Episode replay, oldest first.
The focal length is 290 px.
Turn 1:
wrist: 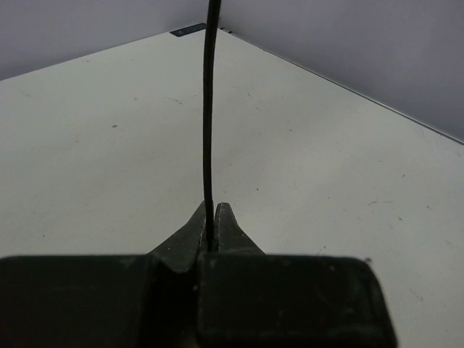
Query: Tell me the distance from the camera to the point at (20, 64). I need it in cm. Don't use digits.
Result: Forty-eight centimetres
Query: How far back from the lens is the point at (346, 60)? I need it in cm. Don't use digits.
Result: Fifty-nine centimetres
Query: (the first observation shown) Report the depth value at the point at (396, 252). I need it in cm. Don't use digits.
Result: Thirty-two centimetres
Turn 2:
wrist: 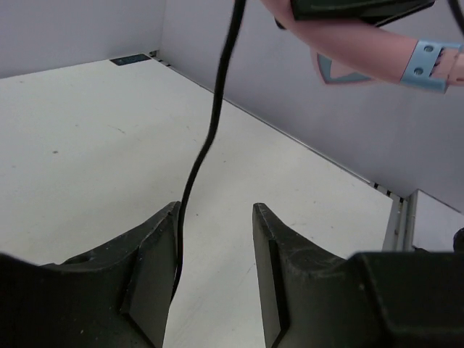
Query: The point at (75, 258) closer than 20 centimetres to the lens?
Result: Yes
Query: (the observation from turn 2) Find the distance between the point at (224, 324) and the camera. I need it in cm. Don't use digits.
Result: Thirty-one centimetres
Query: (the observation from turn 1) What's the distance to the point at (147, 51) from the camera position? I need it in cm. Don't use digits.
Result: Fifty-seven centimetres
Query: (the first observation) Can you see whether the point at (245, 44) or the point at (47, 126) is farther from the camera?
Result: The point at (245, 44)
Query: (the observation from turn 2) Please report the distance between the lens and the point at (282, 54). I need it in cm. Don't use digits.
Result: Sixty-three centimetres
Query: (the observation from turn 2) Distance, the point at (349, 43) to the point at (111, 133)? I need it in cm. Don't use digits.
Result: Forty-one centimetres
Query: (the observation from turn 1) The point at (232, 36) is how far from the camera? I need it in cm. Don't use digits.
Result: Sixty-seven centimetres
